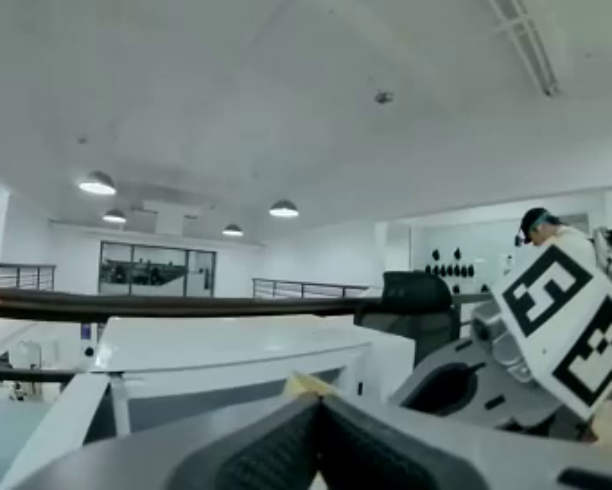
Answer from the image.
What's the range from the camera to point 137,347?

About 0.290 m.

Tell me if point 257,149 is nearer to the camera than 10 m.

yep

